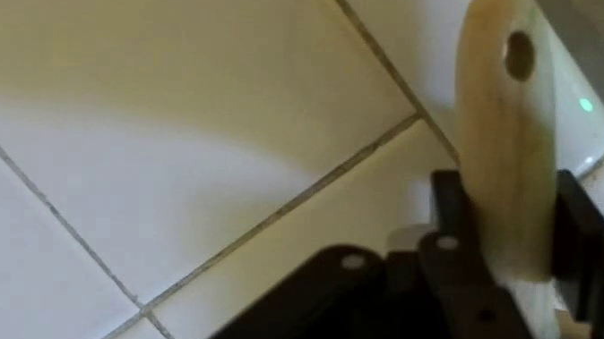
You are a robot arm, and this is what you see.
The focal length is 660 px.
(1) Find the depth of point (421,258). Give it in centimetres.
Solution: about 12.2 cm
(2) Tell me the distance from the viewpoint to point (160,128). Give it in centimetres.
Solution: about 19.6 cm
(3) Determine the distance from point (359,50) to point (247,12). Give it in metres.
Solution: about 0.032 m
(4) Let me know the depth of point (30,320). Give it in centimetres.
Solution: about 22.1 cm
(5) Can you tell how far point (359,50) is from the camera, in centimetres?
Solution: about 17.9 cm
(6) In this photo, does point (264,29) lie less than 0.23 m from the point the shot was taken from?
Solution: yes
